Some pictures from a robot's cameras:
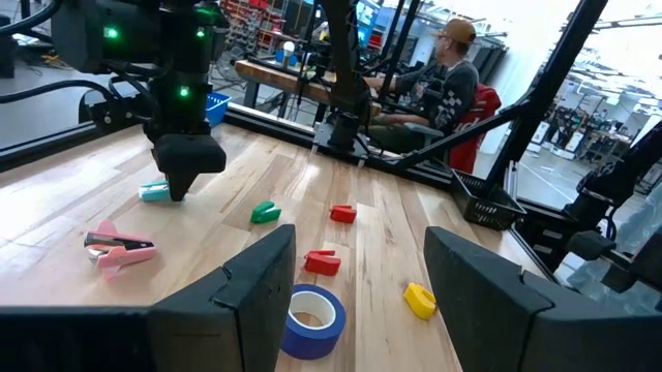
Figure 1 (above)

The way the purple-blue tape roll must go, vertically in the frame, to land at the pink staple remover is up.
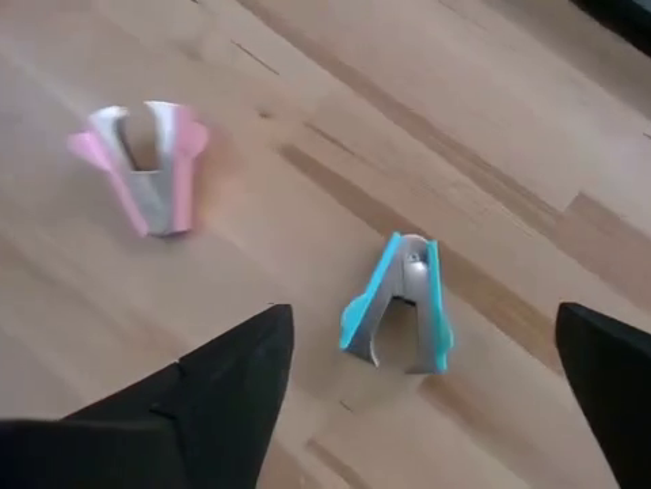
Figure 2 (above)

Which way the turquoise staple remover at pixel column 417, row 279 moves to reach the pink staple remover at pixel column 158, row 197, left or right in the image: left.
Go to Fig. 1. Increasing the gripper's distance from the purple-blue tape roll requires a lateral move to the right.
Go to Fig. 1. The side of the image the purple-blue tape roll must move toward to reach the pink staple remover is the left.
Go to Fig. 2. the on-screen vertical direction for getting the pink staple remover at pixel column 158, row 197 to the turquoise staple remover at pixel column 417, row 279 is down
